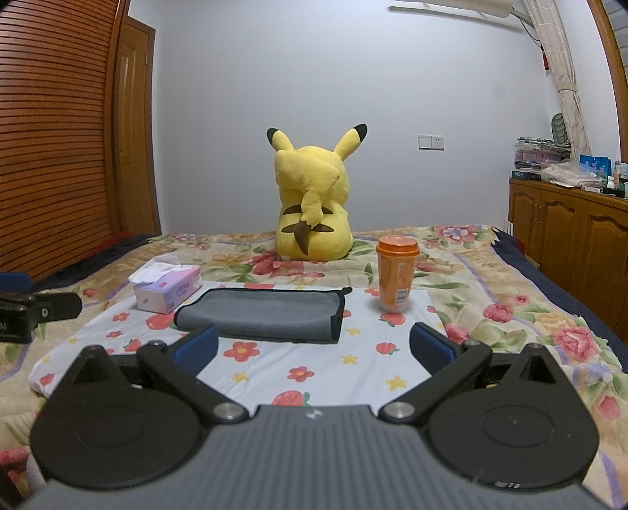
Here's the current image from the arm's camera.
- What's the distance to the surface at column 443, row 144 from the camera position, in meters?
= 1.64
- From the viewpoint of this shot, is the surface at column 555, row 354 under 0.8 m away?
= yep
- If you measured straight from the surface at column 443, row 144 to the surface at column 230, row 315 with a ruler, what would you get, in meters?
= 1.71
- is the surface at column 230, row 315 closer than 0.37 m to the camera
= nope
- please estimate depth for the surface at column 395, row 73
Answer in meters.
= 1.53
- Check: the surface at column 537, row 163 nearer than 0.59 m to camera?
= nope
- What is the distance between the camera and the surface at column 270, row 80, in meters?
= 1.63
